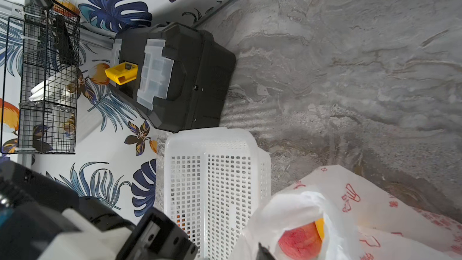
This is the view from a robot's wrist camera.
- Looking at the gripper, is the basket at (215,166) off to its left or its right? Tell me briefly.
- Hmm, right.
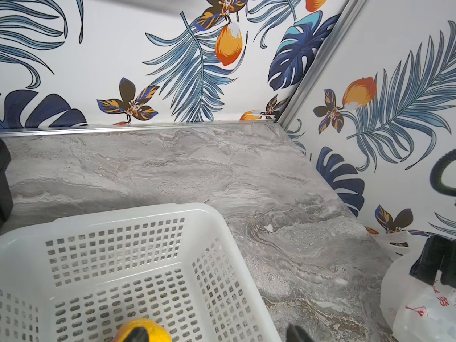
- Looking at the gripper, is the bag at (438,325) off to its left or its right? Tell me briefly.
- Hmm, right.
